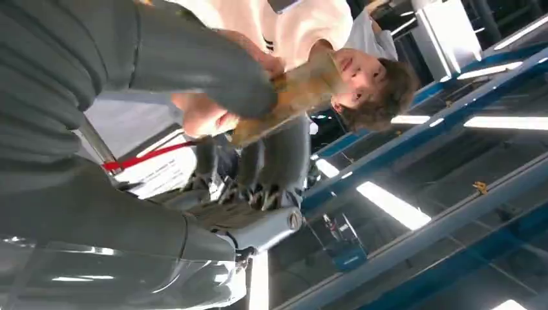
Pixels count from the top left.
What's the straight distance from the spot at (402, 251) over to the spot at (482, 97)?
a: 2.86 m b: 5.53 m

a

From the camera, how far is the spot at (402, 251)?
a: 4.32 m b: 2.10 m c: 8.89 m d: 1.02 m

b

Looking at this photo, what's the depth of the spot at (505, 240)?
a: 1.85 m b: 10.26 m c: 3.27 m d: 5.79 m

a

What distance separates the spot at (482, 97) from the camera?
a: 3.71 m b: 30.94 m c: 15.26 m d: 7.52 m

a

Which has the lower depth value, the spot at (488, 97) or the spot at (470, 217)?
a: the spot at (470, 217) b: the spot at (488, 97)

a

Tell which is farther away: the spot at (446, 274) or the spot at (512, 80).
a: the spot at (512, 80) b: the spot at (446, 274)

a

